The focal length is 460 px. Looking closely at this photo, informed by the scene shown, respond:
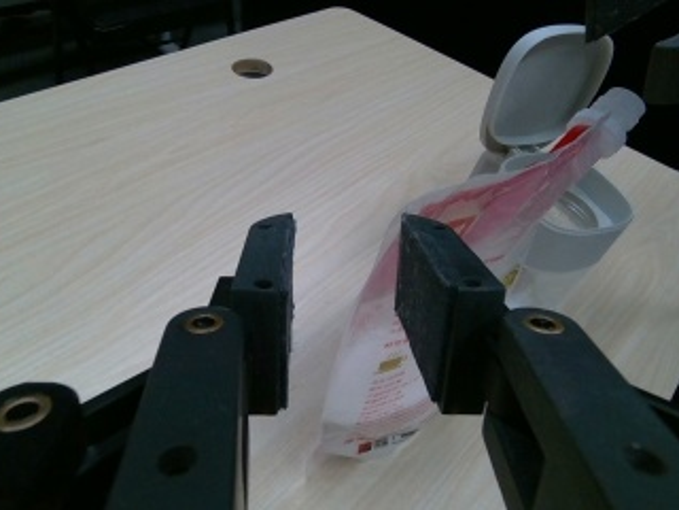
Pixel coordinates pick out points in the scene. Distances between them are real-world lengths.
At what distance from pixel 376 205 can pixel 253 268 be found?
33.7cm

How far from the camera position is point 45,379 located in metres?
0.271

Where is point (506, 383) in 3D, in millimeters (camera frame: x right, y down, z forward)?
(27, 21, 75)

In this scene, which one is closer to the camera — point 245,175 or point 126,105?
point 245,175

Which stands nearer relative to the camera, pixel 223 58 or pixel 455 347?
pixel 455 347

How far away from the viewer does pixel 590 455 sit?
0.167ft

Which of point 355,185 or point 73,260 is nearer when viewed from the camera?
point 73,260

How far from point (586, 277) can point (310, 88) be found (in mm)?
352

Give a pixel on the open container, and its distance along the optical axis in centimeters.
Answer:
(580,247), 28.2 centimeters

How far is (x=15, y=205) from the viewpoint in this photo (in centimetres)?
35.7

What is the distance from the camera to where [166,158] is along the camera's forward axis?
0.421 metres

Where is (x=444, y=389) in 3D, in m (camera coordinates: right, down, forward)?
(0.019, 0.025, 0.086)

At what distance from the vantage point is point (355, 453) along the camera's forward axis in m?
0.251

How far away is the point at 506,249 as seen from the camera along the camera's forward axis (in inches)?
6.92

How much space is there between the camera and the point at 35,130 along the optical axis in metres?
0.419

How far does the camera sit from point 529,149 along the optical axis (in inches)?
12.73

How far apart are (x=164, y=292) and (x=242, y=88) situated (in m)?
0.290

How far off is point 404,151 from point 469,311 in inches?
16.40
